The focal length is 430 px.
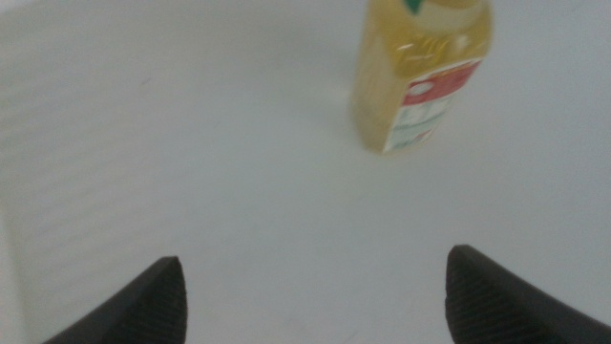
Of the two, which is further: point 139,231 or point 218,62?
point 218,62

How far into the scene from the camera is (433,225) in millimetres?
322

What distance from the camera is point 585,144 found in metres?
0.336

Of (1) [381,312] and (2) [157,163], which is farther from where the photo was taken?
(2) [157,163]

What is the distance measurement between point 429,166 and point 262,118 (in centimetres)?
14.0

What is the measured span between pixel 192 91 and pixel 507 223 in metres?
0.273

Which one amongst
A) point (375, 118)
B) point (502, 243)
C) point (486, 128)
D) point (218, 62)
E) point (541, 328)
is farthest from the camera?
point (218, 62)

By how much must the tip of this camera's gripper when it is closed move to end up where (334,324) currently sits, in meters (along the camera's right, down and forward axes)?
(0.016, 0.075, 0.183)

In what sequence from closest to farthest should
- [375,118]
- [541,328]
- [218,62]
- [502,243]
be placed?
[541,328], [375,118], [502,243], [218,62]

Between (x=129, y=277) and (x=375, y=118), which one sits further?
(x=129, y=277)

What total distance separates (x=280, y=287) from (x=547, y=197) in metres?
0.209

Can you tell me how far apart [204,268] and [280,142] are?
0.114 meters

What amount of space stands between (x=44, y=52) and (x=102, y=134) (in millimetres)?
109

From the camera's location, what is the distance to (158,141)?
1.174 feet

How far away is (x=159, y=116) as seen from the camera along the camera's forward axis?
36.6 cm

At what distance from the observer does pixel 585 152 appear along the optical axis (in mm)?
334

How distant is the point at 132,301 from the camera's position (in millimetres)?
90

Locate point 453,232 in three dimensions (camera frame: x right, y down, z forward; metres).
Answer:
(0.109, 0.045, 0.319)

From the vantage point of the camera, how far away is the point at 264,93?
36.8 centimetres

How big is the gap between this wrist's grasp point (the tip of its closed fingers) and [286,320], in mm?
200

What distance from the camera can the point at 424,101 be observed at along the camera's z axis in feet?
0.837

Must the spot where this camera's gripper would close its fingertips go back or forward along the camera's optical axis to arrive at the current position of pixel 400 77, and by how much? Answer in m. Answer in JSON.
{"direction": "forward", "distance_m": 0.107}

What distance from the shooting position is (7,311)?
305 mm

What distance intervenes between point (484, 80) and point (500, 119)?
0.122 feet

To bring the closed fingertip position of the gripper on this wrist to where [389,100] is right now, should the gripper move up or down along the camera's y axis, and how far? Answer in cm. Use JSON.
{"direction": "up", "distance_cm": 7.3}

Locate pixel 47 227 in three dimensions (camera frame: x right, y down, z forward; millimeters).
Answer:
(-201, 44, 337)

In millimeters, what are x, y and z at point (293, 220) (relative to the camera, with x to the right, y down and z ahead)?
(-9, 37, 329)
